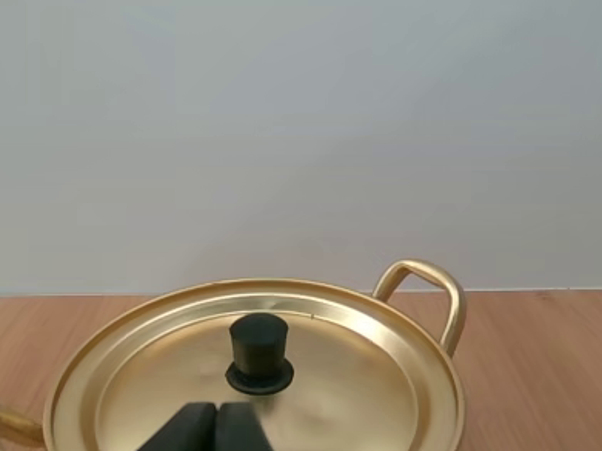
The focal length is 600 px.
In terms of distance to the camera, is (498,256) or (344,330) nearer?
(344,330)

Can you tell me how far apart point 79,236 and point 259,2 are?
198 mm

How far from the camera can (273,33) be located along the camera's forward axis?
0.362 metres

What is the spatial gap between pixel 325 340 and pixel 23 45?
0.253 metres

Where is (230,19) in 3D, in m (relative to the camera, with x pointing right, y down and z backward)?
(-0.041, -0.120, -0.358)

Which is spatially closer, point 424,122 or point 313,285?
point 313,285

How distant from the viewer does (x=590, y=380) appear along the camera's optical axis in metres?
0.353

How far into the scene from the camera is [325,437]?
0.678ft

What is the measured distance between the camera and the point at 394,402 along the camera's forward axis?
234 mm

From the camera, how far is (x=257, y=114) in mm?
384

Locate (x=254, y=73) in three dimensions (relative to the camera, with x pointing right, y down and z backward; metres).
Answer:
(-0.028, -0.092, -0.372)

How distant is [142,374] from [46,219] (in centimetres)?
20.4

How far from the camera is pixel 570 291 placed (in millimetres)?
447

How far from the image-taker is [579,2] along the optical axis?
362 mm

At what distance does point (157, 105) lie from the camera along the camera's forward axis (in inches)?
14.88

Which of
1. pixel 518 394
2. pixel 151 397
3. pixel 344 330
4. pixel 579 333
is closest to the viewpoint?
pixel 151 397

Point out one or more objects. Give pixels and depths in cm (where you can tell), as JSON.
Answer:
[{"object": "knob", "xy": [260, 353], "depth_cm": 22.3}, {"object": "pot", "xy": [260, 399]}]

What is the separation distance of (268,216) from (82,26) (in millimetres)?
163
